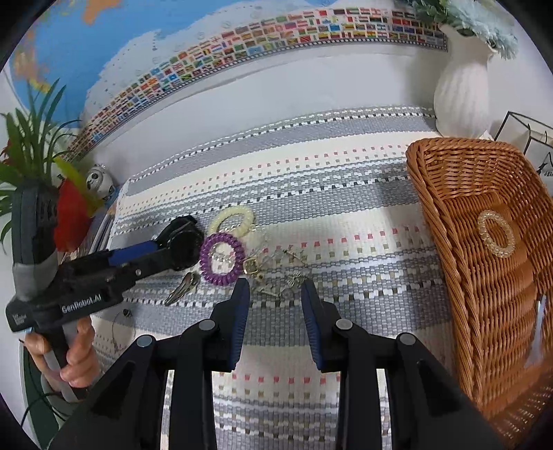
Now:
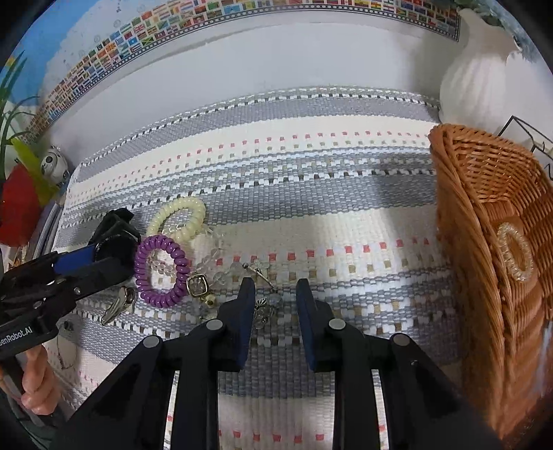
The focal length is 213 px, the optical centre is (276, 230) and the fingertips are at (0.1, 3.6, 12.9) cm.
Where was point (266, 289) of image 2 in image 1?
[300, 266]
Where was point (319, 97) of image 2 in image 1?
[333, 121]
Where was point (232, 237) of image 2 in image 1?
[274, 233]
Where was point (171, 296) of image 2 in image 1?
[231, 275]
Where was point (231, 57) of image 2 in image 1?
[259, 91]
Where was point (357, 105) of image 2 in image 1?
[365, 124]
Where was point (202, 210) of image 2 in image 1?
[251, 215]
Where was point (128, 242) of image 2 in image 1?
[194, 238]
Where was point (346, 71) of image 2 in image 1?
[353, 95]
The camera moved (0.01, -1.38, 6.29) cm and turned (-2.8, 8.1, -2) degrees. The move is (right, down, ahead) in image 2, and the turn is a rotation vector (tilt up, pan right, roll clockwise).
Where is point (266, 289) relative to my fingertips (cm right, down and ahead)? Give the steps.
Same point in image 1: (300, 266)
Lens distortion: small
Corrected for the turn = (300, 266) rotated by (2.8, -8.1, 2) degrees = (269, 255)
Disparity in y = 255 - 289 = -34 px
Pixels from centre = 255 - 230 = 25 px
Depth = (focal length * move down - pixels from centre * move ahead) / disparity = (213 * (-1.38) - 25 * 6.29) / (-34) = (-293.94 - 157.25) / (-34) = -451.19 / (-34) = 13.3 cm
Right of the camera = (x - centre x) * depth / focal length = (266 - 276) * 13.3 / 213 = -0.6 cm
Down from the camera = (y - centre y) * depth / focal length = (289 - 230) * 13.3 / 213 = 3.7 cm
From the fingertips = (right, down, depth) - fingertips = (-0.6, 3.7, 13.3) - (0.1, 3.6, 12.9) = (-0.7, 0.1, 0.4) cm
Would closing now pinch that exact spot? yes
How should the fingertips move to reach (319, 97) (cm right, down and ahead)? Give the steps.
Same point in image 1: (333, 121)
Lens distortion: too large to triangulate
Depth: about 21.6 cm
Right of the camera: about 5.2 cm
Down from the camera: about -15.9 cm
From the fingertips = (right, down, depth) - fingertips = (5.2, -15.9, 21.6) - (0.1, 3.6, 12.9) = (5.1, -19.5, 8.7) cm
Would closing now pinch that exact spot? no
